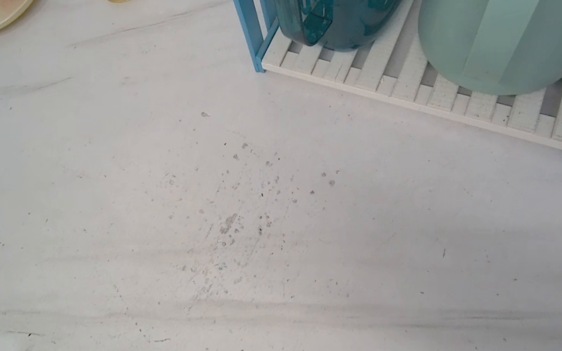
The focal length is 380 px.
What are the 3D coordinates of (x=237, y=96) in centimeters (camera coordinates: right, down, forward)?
(-4.4, -7.3, 39.0)

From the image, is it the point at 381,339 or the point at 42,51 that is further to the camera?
the point at 42,51

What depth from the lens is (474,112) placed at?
12.33 inches

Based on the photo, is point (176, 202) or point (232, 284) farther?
point (176, 202)

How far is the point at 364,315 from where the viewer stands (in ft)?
0.917

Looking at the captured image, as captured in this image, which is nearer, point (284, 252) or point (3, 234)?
point (284, 252)

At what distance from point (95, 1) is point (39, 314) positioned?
1.189 ft

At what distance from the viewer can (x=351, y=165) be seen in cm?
33.4

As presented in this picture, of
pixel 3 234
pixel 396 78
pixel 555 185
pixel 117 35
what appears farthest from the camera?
pixel 117 35

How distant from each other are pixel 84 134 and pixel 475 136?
15.08 inches

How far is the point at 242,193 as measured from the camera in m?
0.343

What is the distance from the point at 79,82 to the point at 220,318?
12.21 inches

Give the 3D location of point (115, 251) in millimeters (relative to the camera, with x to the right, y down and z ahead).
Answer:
(-150, 66, 342)

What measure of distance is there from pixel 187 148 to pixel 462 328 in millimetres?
278

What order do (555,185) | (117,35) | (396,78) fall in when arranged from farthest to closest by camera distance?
(117,35) → (396,78) → (555,185)

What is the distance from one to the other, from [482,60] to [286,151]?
0.172m

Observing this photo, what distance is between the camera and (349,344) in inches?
10.76

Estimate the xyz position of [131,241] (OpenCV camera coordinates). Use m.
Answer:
(-0.137, 0.057, 0.344)

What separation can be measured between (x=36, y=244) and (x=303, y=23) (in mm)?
310

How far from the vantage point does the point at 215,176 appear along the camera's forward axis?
356 millimetres

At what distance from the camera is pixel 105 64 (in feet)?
1.467

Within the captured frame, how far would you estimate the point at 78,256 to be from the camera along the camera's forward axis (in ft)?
1.139

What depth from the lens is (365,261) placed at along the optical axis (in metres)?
0.297
